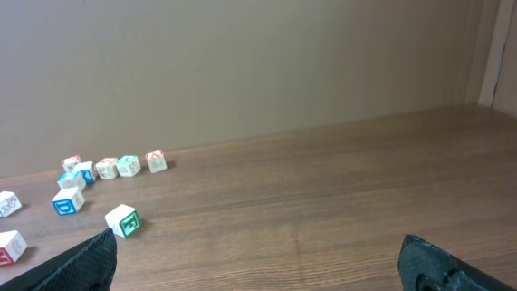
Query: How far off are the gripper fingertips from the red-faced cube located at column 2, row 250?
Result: 439 mm
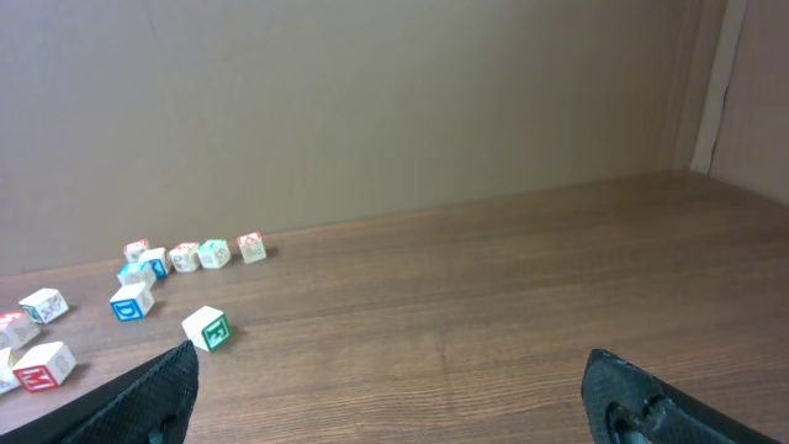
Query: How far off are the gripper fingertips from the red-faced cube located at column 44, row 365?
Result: 435 mm
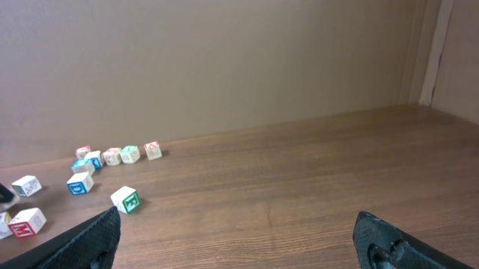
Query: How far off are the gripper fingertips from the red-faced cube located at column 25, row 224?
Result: 439 mm
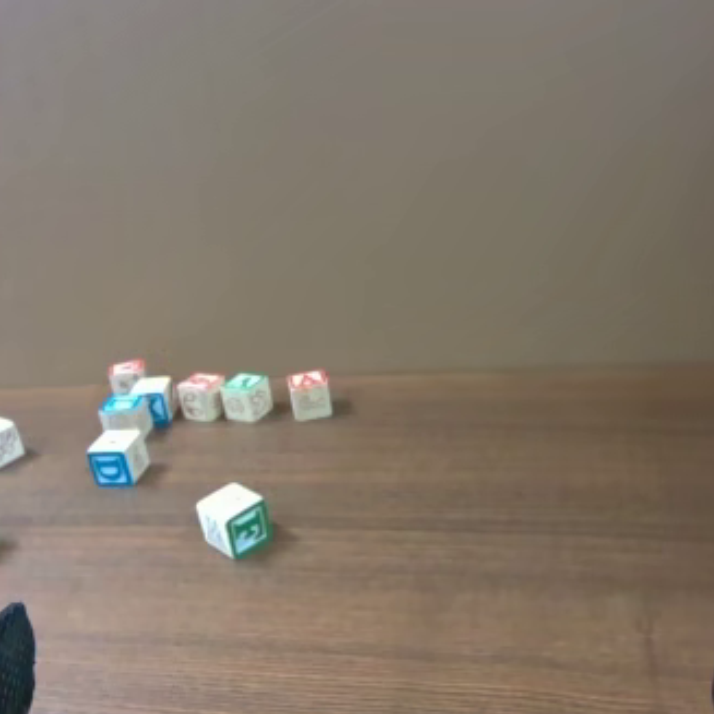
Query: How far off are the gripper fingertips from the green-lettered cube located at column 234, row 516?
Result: 329 mm
